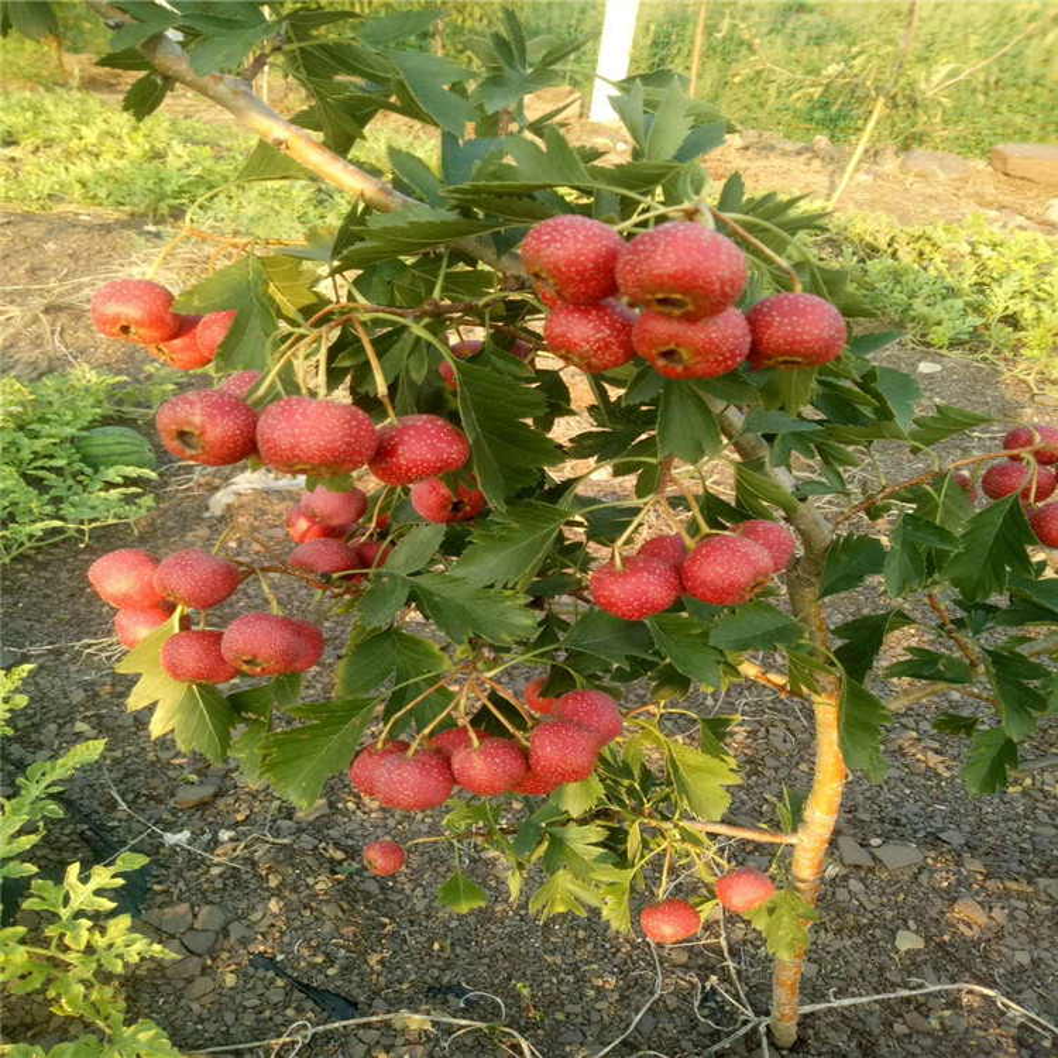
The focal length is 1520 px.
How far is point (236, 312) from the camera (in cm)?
40.9
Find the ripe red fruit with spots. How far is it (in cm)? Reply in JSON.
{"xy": [682, 271], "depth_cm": 30.2}
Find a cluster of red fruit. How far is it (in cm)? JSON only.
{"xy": [669, 302], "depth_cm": 31.2}
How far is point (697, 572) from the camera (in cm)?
38.5
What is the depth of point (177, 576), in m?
0.424
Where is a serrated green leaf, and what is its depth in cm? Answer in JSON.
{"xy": [511, 545], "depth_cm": 41.1}
